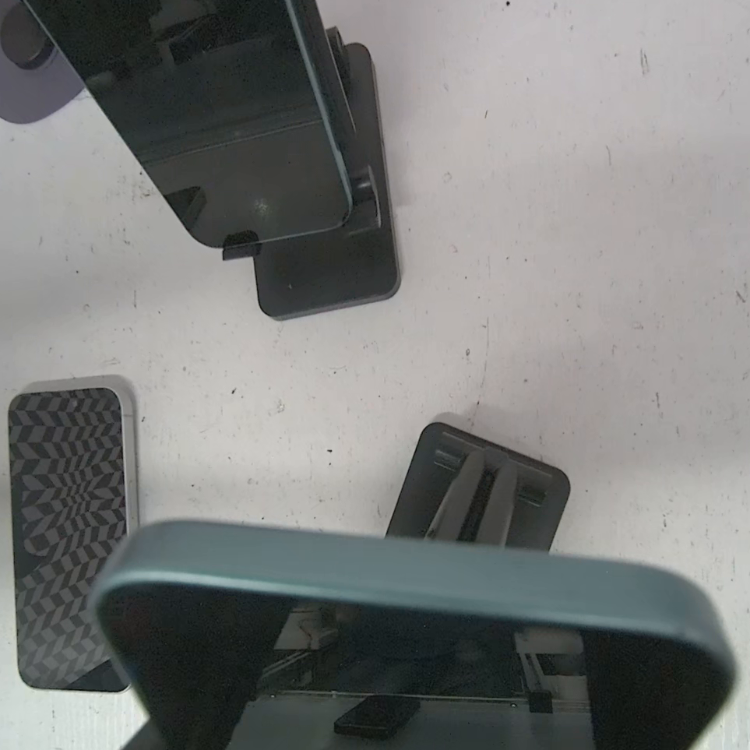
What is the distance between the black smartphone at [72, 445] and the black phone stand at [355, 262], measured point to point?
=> 0.178 m
